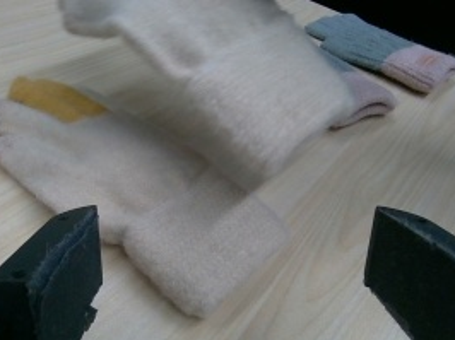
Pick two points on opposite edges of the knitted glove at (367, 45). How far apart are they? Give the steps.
Actual size ≈ 15.2 cm
Endpoints: (313, 22), (447, 79)
Size in the image = √((447 - 313)² + (79 - 22)²) = 146 px
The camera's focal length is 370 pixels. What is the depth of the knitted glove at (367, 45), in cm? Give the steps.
Distance from the camera = focal length · actual size / size in the image = 370 · 15.2 / 146 = 38.5 cm
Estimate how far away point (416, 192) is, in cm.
25.0
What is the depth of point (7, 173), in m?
0.21
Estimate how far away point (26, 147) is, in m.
0.21
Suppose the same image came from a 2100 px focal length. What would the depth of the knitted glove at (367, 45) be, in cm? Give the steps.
Distance from the camera = focal length · actual size / size in the image = 2100 · 15.2 / 146 = 218.6 cm
